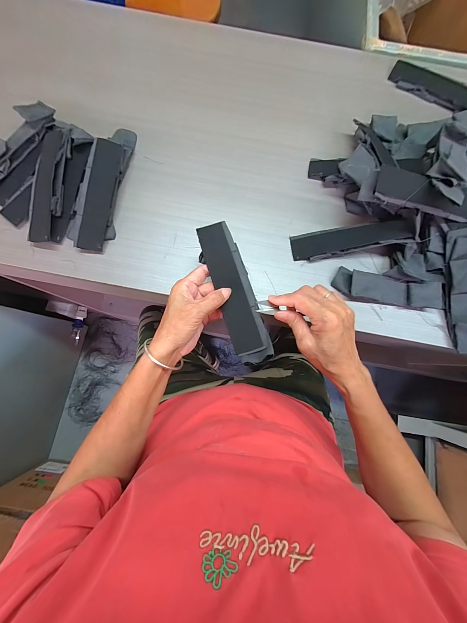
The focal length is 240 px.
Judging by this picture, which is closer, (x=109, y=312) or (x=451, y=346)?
(x=451, y=346)

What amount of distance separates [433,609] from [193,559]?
0.167 m

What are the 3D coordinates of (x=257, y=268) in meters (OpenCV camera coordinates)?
(0.042, -0.074, 0.425)

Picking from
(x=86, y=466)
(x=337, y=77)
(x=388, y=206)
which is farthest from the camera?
(x=337, y=77)

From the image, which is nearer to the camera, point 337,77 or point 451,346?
point 451,346

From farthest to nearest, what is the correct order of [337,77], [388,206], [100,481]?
[337,77]
[388,206]
[100,481]

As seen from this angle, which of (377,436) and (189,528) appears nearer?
(189,528)

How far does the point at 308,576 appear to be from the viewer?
0.563 feet

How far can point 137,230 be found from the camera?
17.00 inches

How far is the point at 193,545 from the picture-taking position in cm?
17.9

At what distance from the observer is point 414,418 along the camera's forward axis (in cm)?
100.0

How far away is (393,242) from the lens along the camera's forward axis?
1.293 ft

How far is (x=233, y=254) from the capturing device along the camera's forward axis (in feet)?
1.084

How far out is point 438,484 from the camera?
0.911 metres

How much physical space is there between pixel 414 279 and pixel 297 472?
1.169 feet

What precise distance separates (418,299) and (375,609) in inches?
15.09

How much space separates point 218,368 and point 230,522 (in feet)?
2.997

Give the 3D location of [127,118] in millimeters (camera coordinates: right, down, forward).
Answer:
(-255, -464, 587)

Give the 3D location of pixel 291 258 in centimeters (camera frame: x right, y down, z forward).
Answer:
(10.3, -9.3, 43.0)

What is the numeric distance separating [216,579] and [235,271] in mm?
285

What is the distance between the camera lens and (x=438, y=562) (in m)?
0.209

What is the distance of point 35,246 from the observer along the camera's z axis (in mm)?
411

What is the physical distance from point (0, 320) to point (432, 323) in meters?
1.069
